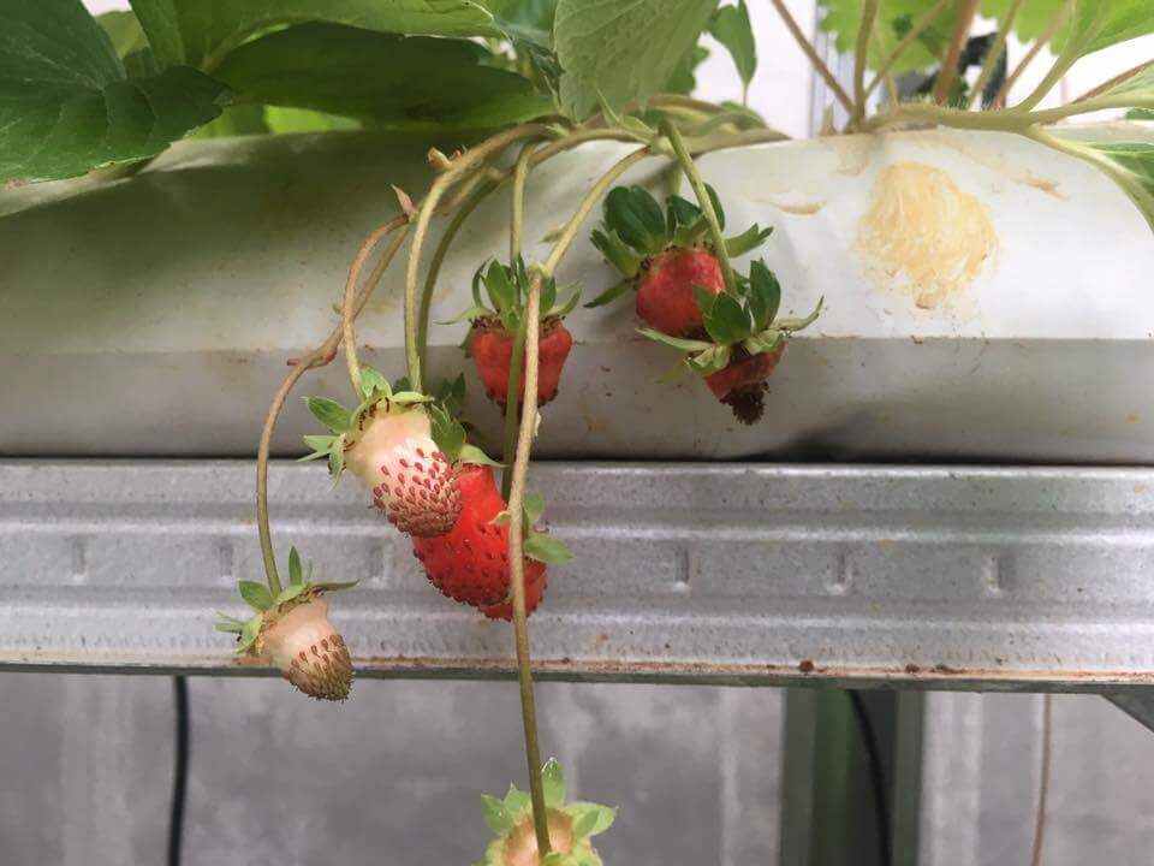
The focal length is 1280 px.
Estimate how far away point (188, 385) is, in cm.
36.1
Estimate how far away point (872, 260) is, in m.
0.352
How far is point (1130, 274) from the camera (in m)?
0.345
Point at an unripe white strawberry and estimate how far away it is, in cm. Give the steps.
Position in the image: (405, 469)
Edge pixels: (370, 408), (442, 534)
Apparent span = √((442 - 370)² + (534 - 408)²) = 145 px
Real span ≈ 3.1 cm
Depth = focal length · real span / apparent span = 1280 · 3.1 / 145 = 27.4 cm
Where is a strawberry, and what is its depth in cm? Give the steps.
Position in the image: (739, 340)
Edge pixels: (718, 398), (763, 264)
Apparent span = √((763 - 718)² + (398 - 264)²) = 141 px
Real span ≈ 3.5 cm
Depth = focal length · real span / apparent span = 1280 · 3.5 / 141 = 31.8 cm
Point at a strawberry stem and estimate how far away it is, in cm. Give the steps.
Position in the image: (299, 372)
Edge pixels: (271, 588), (400, 217)
Apparent span = √((400 - 271)² + (588 - 217)²) = 393 px
Real span ≈ 9.4 cm
Depth = focal length · real span / apparent span = 1280 · 9.4 / 393 = 30.6 cm
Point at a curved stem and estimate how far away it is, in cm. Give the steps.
Position in the image: (518, 567)
Edge pixels: (533, 273), (542, 855)
Apparent span = √((542 - 533)² + (855 - 273)²) = 582 px
Real span ≈ 12.2 cm
Depth = focal length · real span / apparent span = 1280 · 12.2 / 582 = 26.8 cm
